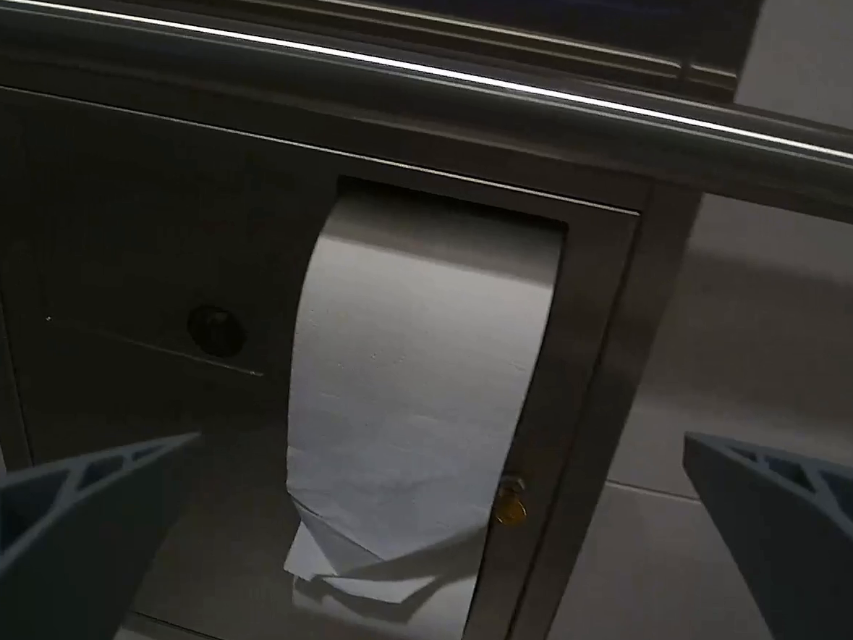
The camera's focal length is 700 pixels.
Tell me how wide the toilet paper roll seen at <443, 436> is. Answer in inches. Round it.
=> 5 inches.
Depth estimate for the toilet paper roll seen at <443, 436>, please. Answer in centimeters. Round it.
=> 35 centimeters.
